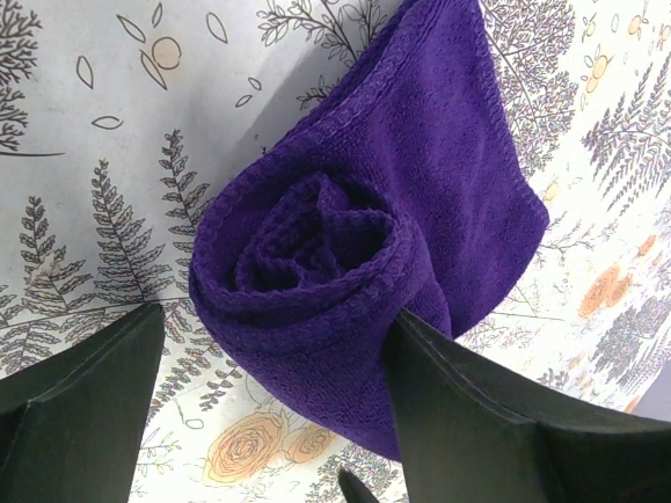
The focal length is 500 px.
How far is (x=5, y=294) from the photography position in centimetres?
11.4

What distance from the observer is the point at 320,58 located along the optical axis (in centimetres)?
14.1

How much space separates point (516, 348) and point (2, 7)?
0.326 metres

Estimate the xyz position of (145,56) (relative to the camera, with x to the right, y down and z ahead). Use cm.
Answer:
(-4.4, -4.5, 11.0)

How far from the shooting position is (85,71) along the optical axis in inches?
4.07

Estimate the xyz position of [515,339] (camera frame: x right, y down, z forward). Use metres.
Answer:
(0.112, 0.055, 0.328)

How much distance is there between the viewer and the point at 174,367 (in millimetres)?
160

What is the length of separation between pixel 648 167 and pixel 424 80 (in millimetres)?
237

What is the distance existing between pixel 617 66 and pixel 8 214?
0.854 feet

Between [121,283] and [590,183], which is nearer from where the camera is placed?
[121,283]

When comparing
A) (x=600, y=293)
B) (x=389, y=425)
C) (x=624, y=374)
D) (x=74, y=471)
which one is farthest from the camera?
(x=624, y=374)

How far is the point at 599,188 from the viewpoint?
0.298m

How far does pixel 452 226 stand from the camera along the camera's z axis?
190 millimetres

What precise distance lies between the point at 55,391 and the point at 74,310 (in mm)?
56

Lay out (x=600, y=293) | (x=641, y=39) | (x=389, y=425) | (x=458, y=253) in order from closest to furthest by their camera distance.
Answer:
(x=389, y=425), (x=458, y=253), (x=641, y=39), (x=600, y=293)

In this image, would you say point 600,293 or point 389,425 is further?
point 600,293

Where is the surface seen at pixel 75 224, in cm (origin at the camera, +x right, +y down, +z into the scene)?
(-6.5, -0.7, 11.8)

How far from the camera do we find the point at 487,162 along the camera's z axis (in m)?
0.195

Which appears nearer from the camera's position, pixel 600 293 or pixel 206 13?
pixel 206 13

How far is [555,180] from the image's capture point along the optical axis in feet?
0.858

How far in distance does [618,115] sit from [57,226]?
269mm

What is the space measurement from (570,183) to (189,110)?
0.218m

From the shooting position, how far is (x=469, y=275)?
0.214m
